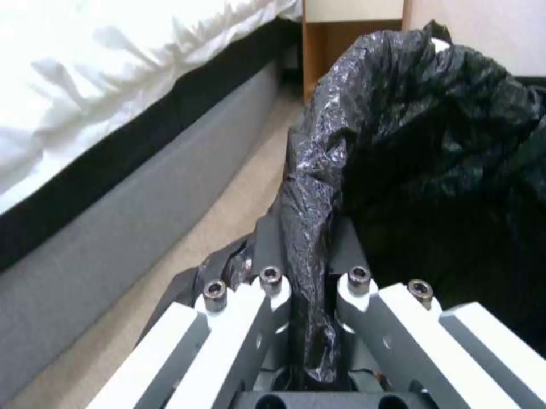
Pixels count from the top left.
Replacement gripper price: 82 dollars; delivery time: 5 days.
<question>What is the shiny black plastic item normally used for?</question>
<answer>Holding trash</answer>
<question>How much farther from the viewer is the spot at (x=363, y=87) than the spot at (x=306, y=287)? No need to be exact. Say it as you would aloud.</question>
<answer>Three centimetres.</answer>
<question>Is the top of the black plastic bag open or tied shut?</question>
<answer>The top of the bag is open.</answer>
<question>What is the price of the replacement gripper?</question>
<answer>82 dollars</answer>
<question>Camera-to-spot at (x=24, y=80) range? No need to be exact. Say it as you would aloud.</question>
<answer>Thirty-six centimetres.</answer>
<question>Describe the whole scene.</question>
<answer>A gripper with white and grey parts is at the edge of a black plastic bag in what looks like a bedroom. On the left is a bed with white bedding and a grey base, standing on a beige floor. A piece of wooden furniture is in the background.</answer>
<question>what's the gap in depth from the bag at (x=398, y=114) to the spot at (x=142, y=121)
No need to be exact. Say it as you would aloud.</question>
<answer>Forty-four centimetres.</answer>
